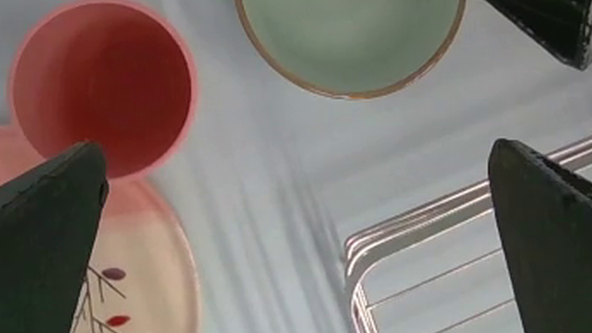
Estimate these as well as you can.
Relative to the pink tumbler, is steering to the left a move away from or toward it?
Toward

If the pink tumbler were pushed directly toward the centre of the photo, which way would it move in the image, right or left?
Right

